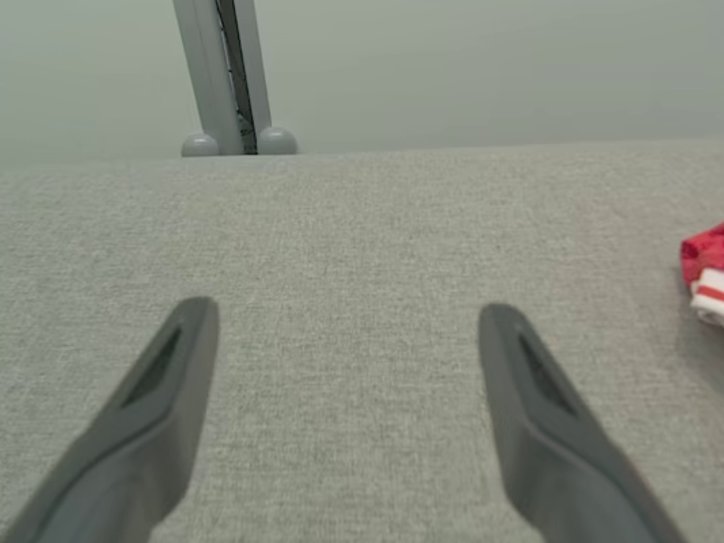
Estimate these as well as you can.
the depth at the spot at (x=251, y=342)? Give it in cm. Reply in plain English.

The spot at (x=251, y=342) appears at a camera distance of 23 centimetres.

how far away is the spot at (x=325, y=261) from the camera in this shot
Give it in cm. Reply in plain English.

The distance between the lens and the spot at (x=325, y=261) is 27 centimetres.

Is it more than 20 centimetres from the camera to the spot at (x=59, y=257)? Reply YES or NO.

YES.

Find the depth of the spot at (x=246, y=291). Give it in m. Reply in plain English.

The spot at (x=246, y=291) sits 0.26 metres from the camera.

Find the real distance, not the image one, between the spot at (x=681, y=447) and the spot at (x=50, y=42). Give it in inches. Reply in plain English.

Measured point to point, the spot at (x=681, y=447) and the spot at (x=50, y=42) are 25 inches apart.

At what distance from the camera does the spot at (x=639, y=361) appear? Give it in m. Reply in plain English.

The range from the camera to the spot at (x=639, y=361) is 0.22 metres.

